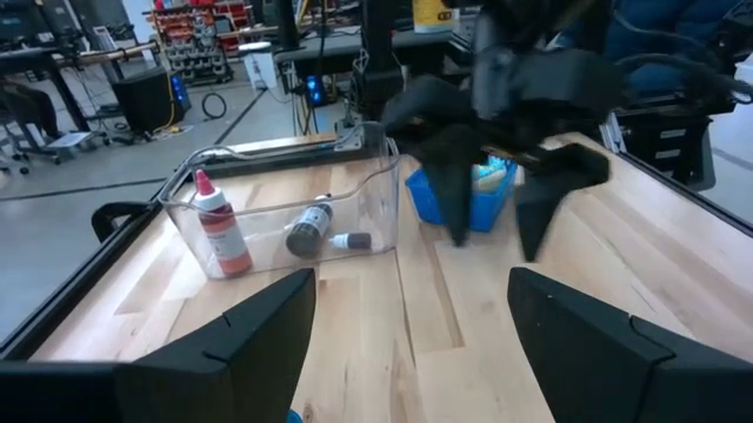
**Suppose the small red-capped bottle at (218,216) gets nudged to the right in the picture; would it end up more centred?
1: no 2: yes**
2

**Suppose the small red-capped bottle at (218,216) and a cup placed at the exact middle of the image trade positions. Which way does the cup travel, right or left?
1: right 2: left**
2

